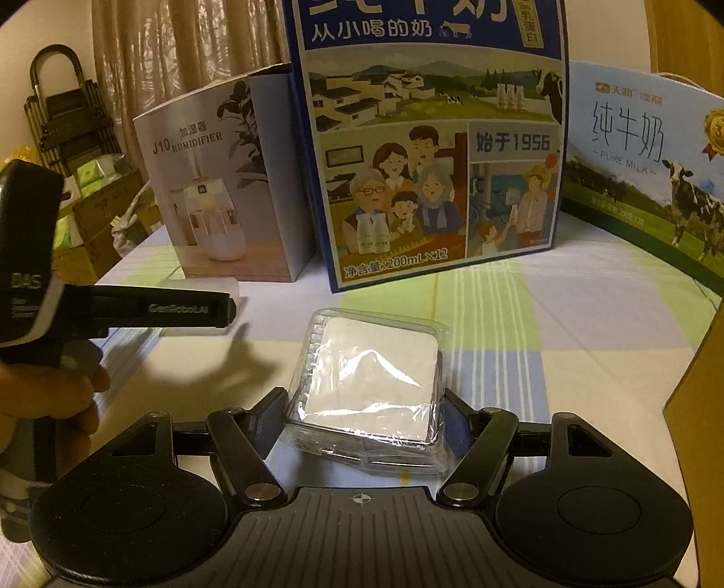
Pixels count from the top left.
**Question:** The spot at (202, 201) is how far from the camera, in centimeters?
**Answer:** 25 centimeters

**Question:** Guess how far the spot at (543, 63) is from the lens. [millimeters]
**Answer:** 180 millimeters

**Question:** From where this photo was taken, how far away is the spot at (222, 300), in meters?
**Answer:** 0.17 meters

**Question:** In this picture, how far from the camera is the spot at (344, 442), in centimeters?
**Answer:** 12 centimeters

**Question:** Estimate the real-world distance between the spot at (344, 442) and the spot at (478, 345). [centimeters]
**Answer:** 12 centimeters

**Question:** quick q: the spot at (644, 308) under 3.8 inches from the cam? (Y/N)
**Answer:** N

